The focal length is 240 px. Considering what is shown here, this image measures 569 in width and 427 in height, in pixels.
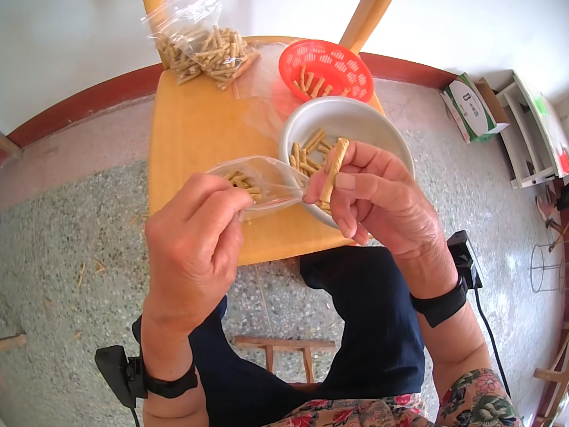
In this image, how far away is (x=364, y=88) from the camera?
362 mm

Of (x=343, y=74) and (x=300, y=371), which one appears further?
(x=300, y=371)

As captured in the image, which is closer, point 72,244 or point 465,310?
point 465,310

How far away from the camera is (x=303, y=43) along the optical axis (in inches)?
13.44

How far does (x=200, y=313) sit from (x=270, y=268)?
0.58m

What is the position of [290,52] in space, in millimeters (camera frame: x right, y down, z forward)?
(10, -272, 342)

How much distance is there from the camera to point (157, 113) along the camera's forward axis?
33.3cm

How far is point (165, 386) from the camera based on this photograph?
16.4 centimetres

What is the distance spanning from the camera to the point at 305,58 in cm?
37.4

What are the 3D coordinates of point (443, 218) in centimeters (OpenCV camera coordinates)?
(67.0, 1.8, 85.6)

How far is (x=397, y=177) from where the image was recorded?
0.577 ft

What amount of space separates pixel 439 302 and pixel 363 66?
0.39 metres

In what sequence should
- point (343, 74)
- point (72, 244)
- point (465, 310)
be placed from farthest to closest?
point (72, 244) → point (343, 74) → point (465, 310)

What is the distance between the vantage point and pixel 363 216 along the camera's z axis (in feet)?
0.67

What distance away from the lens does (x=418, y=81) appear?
3.180 feet

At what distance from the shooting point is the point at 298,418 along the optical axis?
0.22m

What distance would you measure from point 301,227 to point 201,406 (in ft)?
0.91

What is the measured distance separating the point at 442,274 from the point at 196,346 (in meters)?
0.33

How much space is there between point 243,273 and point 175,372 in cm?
53.3

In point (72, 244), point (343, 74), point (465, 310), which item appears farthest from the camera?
point (72, 244)

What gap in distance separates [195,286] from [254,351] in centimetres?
65.4

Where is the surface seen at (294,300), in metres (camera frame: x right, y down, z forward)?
(0.032, 0.266, 0.705)
